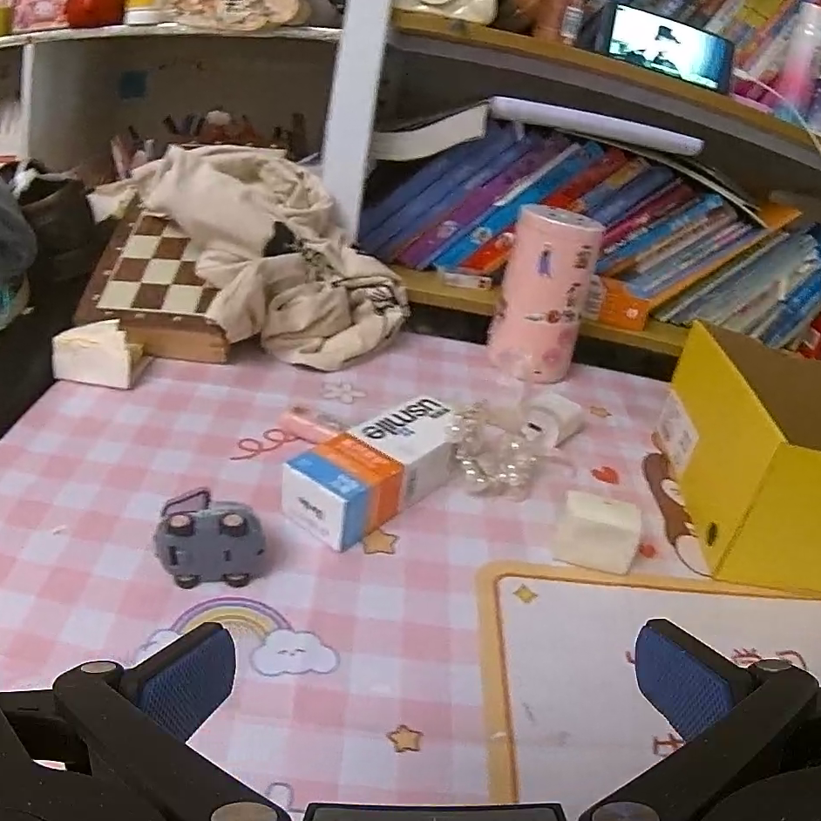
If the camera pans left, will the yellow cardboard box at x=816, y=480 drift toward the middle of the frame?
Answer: no
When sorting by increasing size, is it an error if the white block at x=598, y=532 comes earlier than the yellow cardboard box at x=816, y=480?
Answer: no
